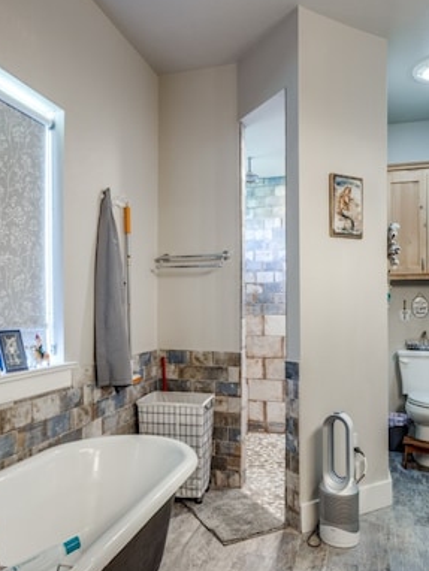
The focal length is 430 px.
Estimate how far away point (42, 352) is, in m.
1.948
